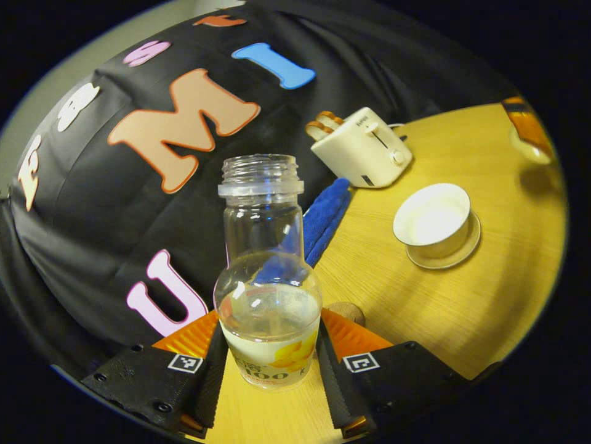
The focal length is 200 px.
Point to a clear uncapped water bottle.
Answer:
[266, 289]

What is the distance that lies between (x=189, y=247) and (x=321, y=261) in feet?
1.23

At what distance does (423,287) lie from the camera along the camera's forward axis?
6.44 inches

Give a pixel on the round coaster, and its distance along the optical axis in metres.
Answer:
[348,309], 0.204 metres

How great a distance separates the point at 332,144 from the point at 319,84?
1.130 ft

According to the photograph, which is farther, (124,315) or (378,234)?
(124,315)

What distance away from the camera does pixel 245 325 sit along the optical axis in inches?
3.20

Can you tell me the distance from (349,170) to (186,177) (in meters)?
0.41

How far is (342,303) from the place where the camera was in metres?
0.22

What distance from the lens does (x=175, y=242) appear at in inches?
18.86

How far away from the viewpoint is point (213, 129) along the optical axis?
1.458ft

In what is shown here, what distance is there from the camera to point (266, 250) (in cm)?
8.4

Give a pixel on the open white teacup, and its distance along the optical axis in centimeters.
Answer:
(433, 221), 16.6 centimeters

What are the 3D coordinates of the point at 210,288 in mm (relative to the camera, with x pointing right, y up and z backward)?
(-259, -234, -536)

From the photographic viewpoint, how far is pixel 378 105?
54.5 cm

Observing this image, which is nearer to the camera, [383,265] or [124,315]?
[383,265]

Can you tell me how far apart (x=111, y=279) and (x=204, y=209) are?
44.8 cm

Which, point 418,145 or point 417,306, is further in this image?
point 418,145

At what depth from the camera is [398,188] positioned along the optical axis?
350 mm

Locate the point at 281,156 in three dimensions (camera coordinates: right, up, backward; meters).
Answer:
(-0.005, 0.032, -0.082)
